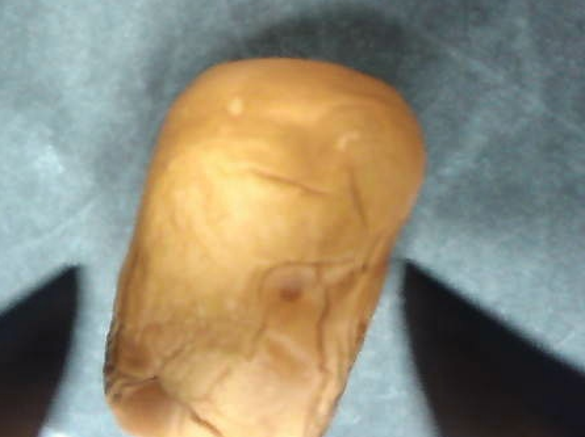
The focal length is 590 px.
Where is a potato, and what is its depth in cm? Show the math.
Pixel: (284, 180)
Opposite edges: (137, 222), (377, 302)
Span in the image = √((377 − 137)² + (302 − 222)²) = 253 px
True span ≈ 4.1 cm
Depth = focal length × true span / span in the image = 590 × 4.1 / 253 = 9.6 cm
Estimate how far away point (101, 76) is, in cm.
13.5
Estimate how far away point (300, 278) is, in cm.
9.0
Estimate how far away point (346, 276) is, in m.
0.089
